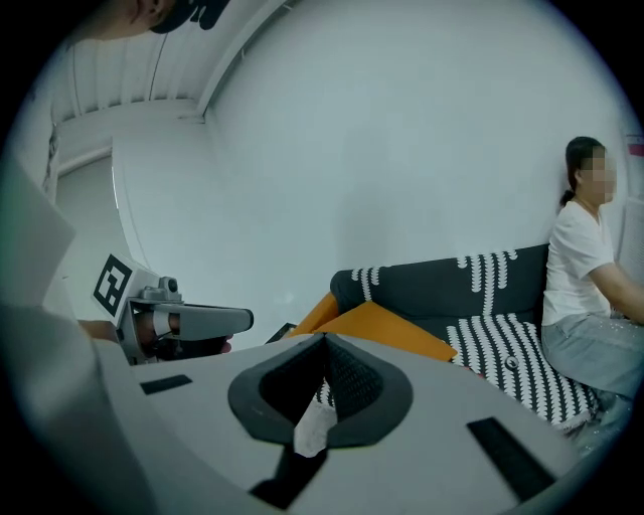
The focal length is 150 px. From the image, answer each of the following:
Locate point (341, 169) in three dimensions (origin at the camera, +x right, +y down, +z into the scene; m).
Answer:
(0.095, -0.494, 0.781)

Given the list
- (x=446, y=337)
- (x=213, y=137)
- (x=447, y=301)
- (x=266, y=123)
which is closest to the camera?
(x=446, y=337)

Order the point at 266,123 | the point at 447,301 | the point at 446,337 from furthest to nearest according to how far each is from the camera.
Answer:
the point at 266,123, the point at 447,301, the point at 446,337

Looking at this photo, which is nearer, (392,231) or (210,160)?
(392,231)

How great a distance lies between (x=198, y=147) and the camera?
1.09 meters

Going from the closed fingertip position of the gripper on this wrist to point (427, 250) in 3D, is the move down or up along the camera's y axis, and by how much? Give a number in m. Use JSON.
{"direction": "up", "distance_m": 0.086}

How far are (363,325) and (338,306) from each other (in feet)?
1.15

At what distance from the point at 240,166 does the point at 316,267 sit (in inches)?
46.66

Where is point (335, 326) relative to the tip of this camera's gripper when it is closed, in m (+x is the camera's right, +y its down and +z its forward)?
(0.062, 0.299, 0.627)

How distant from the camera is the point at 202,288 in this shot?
1178mm

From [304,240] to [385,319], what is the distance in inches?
29.74

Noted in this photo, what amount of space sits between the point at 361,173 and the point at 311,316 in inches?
34.54

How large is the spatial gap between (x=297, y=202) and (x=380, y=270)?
716 millimetres

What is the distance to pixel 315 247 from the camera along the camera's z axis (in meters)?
1.09

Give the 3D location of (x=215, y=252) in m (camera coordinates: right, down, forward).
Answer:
(-1.054, -0.042, 1.290)

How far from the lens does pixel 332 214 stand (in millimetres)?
920

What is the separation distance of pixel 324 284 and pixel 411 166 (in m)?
0.95

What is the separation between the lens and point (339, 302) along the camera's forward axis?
1.02m

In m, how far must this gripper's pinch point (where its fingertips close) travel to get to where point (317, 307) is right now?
0.92

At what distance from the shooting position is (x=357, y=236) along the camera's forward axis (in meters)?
0.89

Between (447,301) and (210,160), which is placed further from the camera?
(210,160)

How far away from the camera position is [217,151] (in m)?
1.29

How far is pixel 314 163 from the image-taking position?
848 millimetres

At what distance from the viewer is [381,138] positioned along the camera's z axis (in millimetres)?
611

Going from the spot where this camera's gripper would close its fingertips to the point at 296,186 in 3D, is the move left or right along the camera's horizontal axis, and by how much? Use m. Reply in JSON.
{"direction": "left", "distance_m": 0.188}

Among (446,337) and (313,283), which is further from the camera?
(313,283)

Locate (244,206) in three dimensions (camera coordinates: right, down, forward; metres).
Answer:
(-0.810, -0.509, 1.381)
